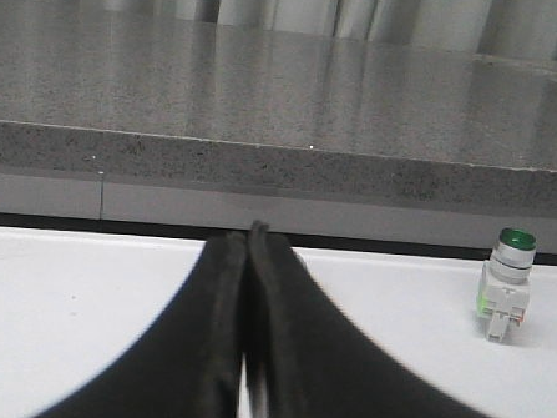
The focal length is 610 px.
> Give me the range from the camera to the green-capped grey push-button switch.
Approximately 0.44 meters.
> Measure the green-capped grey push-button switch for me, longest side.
Approximately 0.08 meters.
